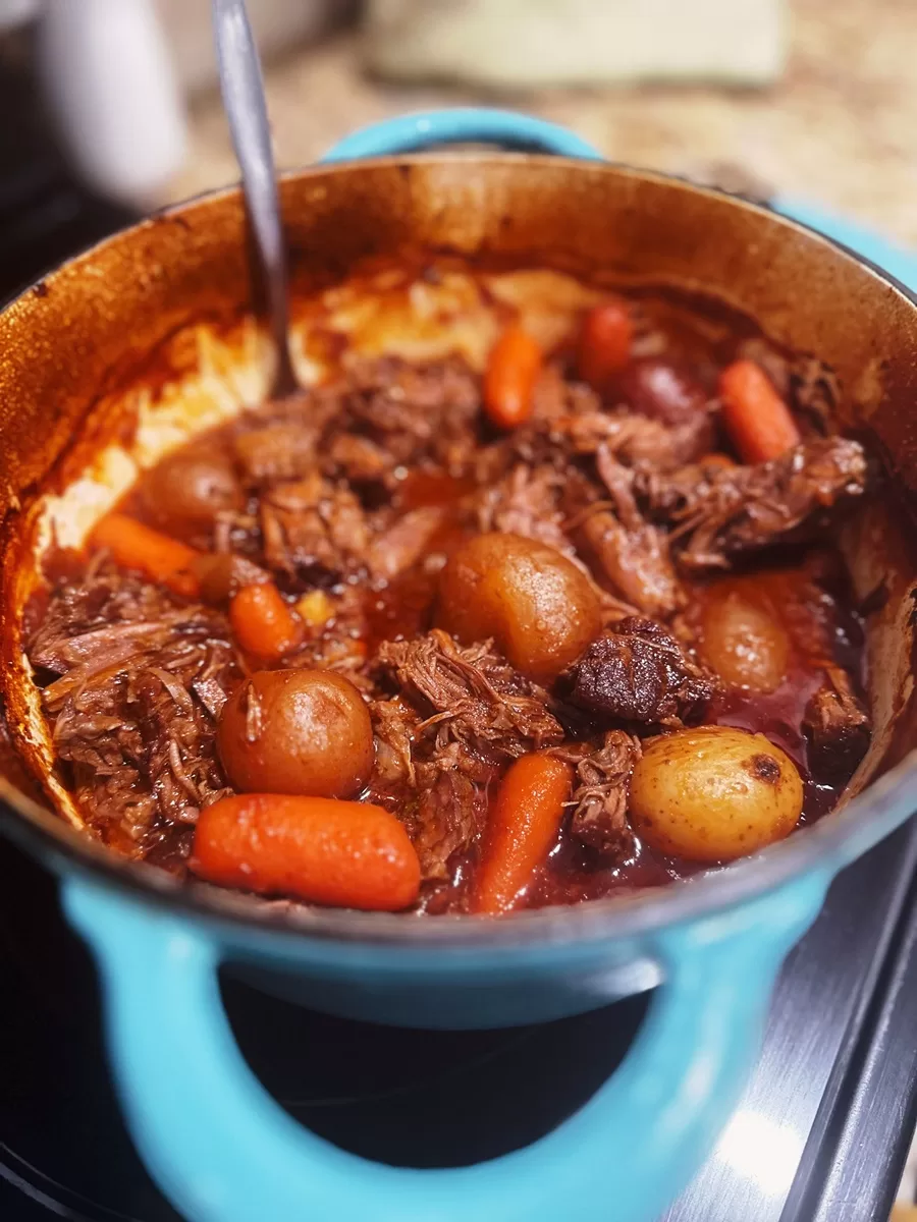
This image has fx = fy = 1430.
the orange carrot piece at pixel (308, 849) maximum length - 5.5 centimeters
the pot handle at pixel (460, 133) longest dimension - 9.6 centimeters
the small potato at pixel (714, 793) camera range - 36.3 centimeters
true distance the small potato at pixel (714, 793) to the pot handle at pixel (460, 133) - 26.2 centimeters
